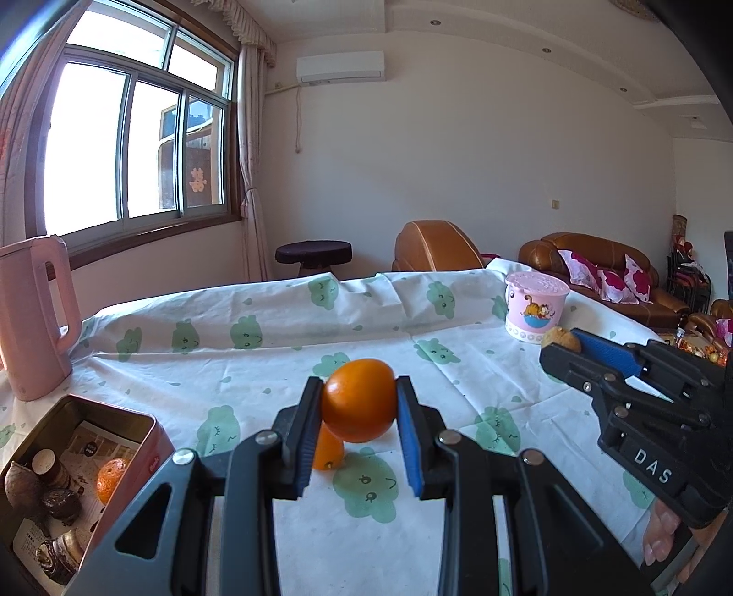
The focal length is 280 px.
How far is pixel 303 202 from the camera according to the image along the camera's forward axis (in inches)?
91.95

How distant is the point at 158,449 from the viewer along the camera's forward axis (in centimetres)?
14.3

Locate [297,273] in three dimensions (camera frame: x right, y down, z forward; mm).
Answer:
(-515, -340, 2314)

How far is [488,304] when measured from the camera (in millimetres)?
428

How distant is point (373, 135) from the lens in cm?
208.1

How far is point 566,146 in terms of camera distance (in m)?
1.871

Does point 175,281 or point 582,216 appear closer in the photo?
point 175,281

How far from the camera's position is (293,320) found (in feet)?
1.200

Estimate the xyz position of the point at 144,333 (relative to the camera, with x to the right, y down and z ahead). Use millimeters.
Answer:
(-307, 28, 317)

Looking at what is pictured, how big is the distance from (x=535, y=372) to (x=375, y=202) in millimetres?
2279

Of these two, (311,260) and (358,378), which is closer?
(358,378)

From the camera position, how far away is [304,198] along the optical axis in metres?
2.323

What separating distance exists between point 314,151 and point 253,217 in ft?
2.647

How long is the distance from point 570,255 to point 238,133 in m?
2.885

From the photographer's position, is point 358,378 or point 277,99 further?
point 277,99

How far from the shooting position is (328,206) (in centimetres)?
234.5

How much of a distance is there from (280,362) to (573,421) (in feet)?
1.080

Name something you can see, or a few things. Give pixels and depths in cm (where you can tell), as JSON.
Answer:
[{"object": "pink kettle", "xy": [33, 316]}, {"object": "open tin box", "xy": [150, 440], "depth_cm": 13.8}, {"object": "cloth-covered table", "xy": [274, 367], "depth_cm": 30.7}, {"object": "orange", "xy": [358, 400], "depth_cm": 10.5}, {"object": "small mandarin", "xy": [110, 480]}]
